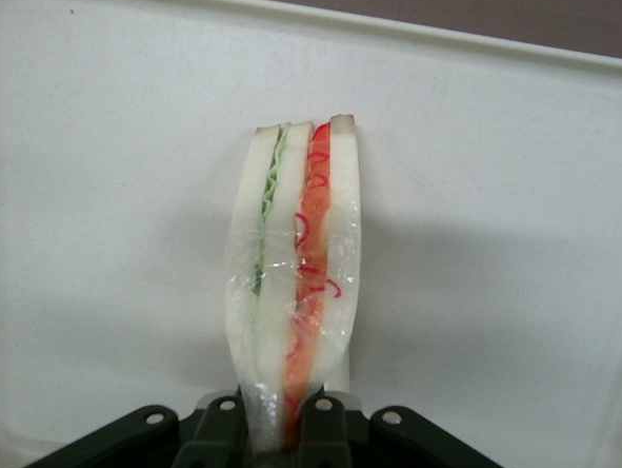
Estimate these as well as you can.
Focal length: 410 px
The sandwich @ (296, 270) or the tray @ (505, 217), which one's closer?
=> the sandwich
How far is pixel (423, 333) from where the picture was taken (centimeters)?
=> I'd estimate 22.2 centimeters.
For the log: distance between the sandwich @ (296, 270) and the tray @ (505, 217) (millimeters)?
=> It comes to 128 millimeters.
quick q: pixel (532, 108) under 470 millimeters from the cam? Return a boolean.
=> True
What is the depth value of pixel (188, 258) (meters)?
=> It's 0.215 meters away.
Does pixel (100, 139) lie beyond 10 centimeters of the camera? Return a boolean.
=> True
